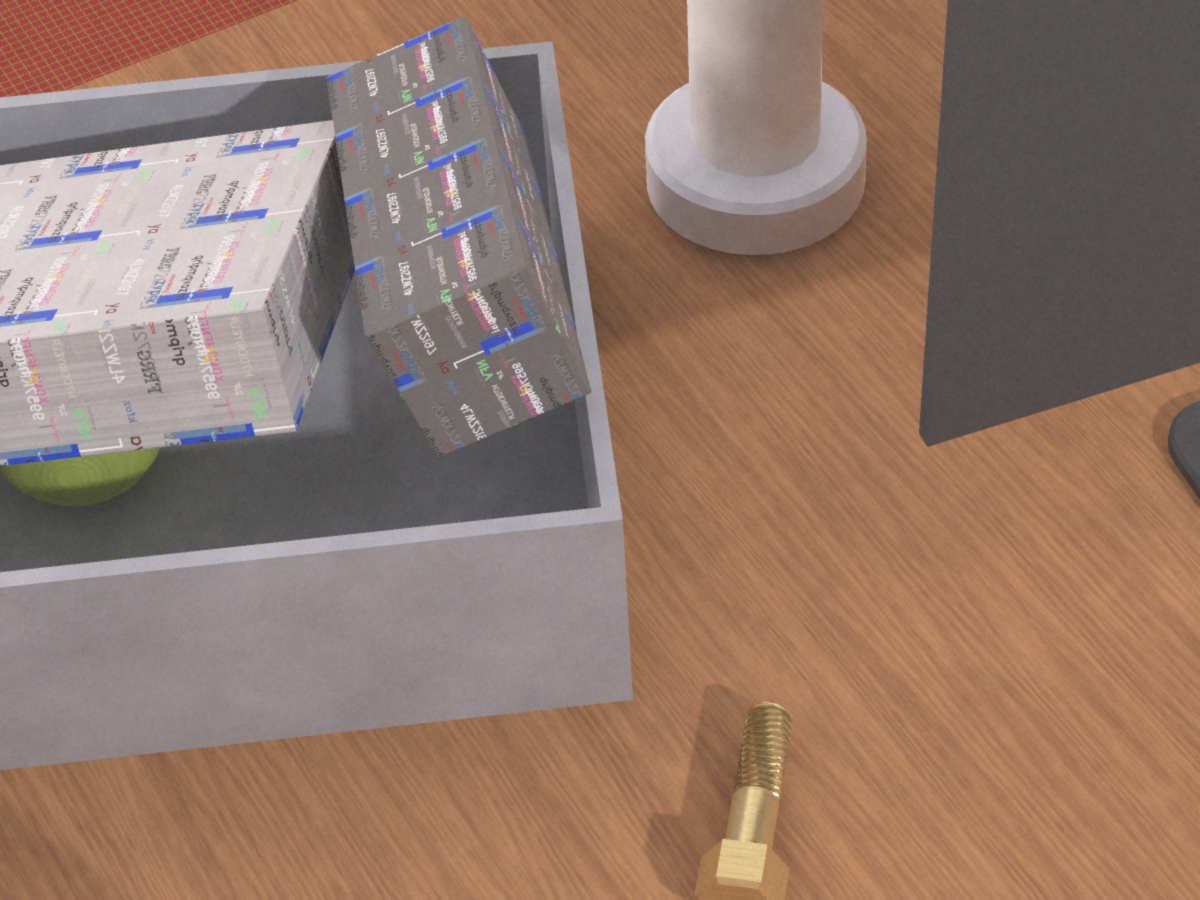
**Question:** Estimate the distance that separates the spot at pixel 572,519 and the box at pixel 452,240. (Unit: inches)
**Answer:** 4.8

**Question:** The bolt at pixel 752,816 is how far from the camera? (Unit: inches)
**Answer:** 43.2

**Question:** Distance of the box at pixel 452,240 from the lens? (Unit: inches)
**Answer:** 43.1

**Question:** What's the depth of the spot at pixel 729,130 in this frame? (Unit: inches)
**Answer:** 52.0

